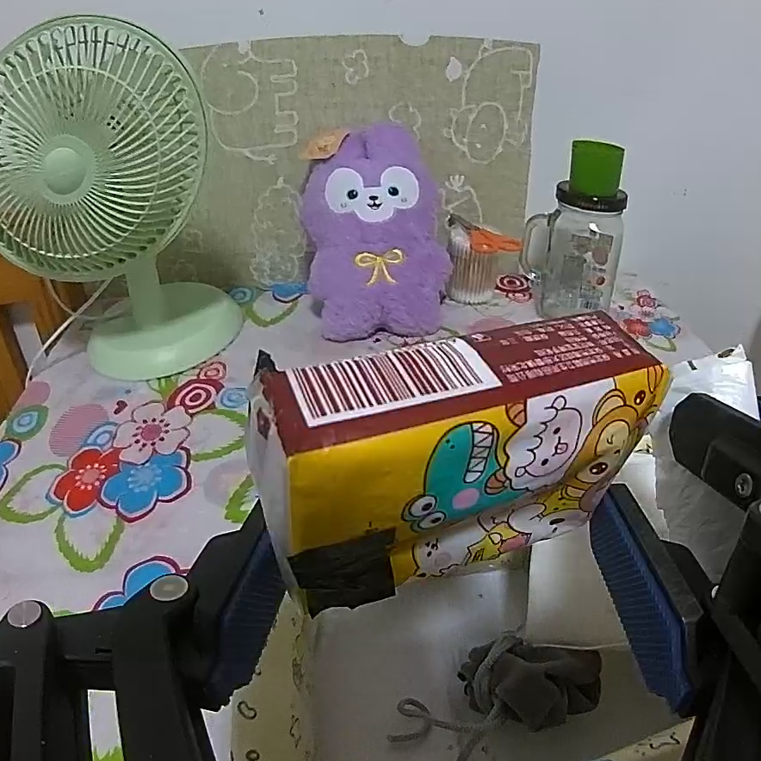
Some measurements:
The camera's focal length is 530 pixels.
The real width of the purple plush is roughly 0.126 m.
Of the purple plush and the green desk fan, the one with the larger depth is the purple plush.
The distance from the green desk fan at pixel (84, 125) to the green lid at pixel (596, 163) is 0.442 m.
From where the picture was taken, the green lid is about 0.474 m away.
